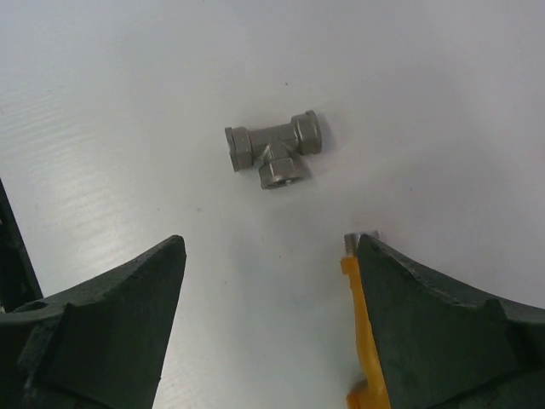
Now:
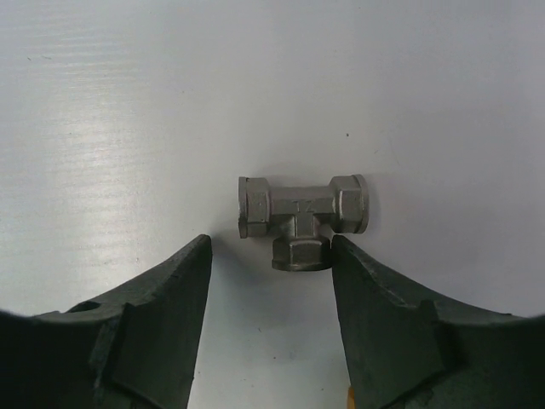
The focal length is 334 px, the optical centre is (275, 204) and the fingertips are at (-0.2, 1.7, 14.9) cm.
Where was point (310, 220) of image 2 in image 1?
[280, 145]
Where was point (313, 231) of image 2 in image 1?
[284, 152]
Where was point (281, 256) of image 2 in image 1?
[266, 175]
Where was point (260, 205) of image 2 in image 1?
[242, 140]
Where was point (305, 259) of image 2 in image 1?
[283, 171]
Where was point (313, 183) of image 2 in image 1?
[278, 123]
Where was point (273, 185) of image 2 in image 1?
[250, 129]
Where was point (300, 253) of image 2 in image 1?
[278, 168]
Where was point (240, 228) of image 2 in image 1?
[233, 163]
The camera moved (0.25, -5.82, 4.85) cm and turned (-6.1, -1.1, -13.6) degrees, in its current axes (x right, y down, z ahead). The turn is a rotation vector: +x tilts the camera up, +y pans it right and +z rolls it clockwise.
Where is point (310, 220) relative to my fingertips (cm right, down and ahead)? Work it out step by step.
In image 1: (280, 145)
Lens distortion: small
Corrected for the turn = (280, 145) rotated by (6.1, 1.1, 13.6) degrees = (305, 111)
Parallax in y = 111 - 220 = -109 px
Pixels from centre = 111 - 204 = -93 px
Depth = (focal length * move down - pixels from centre * move ahead) / parallax = (334 * (-5.82) - (-93) * 4.85) / (-109) = (-1943.88 - (-451.05)) / (-109) = -1492.83 / (-109) = 13.7 cm
Right of the camera = (x - centre x) * depth / focal length = (310 - 275) * 13.7 / 334 = 1.4 cm
Down from the camera = (y - centre y) * depth / focal length = (220 - 204) * 13.7 / 334 = 0.7 cm
From the fingertips = (right, down, depth) - fingertips = (1.4, 0.7, 13.7) - (-0.2, 1.7, 14.9) = (1.6, -1.0, -1.2) cm
Would the fingertips close on that exact spot? maybe
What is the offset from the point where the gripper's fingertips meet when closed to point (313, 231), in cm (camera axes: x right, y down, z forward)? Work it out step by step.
In image 1: (284, 152)
Lens distortion: small
Corrected for the turn = (284, 152) rotated by (6.1, 1.1, 13.6) degrees = (307, 120)
Parallax in y = 120 - 231 = -111 px
Pixels from centre = 120 - 204 = -84 px
Depth = (focal length * move down - pixels from centre * move ahead) / parallax = (334 * (-5.82) - (-84) * 4.85) / (-111) = (-1943.88 - (-407.4)) / (-111) = -1536.48 / (-111) = 13.8 cm
Right of the camera = (x - centre x) * depth / focal length = (313 - 275) * 13.8 / 334 = 1.6 cm
Down from the camera = (y - centre y) * depth / focal length = (231 - 204) * 13.8 / 334 = 1.1 cm
From the fingertips = (right, down, depth) - fingertips = (1.6, 1.1, 13.8) - (-0.2, 1.7, 14.9) = (1.8, -0.6, -1.1) cm
Would the fingertips close on that exact spot? maybe
